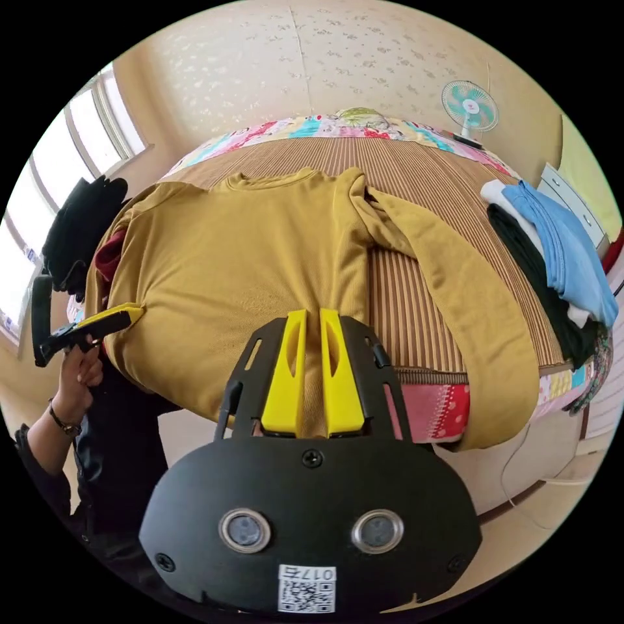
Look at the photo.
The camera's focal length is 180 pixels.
Input: Does the camera see the point at (392, 335) at a greater distance than the point at (468, 235)? Reply YES or NO.
Output: NO
Input: What depth would a depth sensor at the camera report for the point at (435, 197)?
Output: roughly 0.270 m
Input: Range to the point at (373, 285)?
Output: roughly 0.196 m
